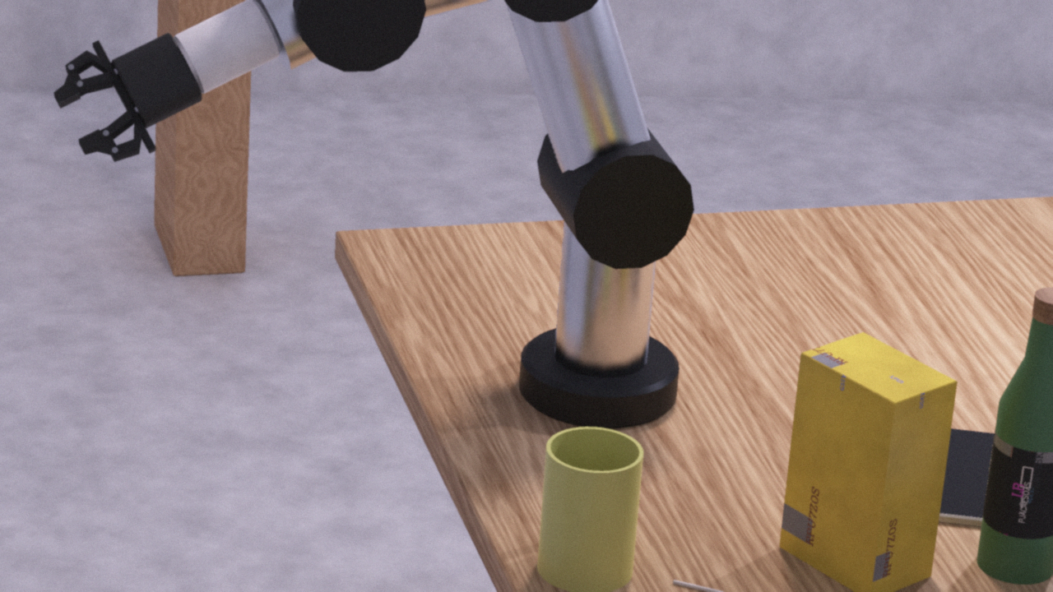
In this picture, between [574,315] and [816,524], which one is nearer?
[816,524]

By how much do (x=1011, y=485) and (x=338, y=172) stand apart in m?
2.517

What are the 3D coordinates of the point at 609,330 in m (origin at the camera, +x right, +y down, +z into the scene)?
(0.068, 0.028, 2.673)

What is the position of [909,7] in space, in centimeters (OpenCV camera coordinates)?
(61.4, -46.3, 522.1)

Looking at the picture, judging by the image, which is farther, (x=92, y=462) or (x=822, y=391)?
(x=92, y=462)

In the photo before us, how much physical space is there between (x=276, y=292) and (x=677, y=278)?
1.594 m

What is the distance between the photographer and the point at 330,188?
15.801 ft

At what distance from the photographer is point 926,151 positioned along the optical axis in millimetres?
5097

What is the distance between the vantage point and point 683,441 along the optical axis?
2673mm

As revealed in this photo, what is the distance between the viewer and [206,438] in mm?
4083

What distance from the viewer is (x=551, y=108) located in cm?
259.2

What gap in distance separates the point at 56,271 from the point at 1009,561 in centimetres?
226.4

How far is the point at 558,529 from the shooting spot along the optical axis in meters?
2.427

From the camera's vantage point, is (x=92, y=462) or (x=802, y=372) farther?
(x=92, y=462)

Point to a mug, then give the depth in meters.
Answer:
(590, 509), 2.410 meters

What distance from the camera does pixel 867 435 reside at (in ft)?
7.925

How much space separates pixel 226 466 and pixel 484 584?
1.341ft

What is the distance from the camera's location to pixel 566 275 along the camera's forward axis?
105.35 inches
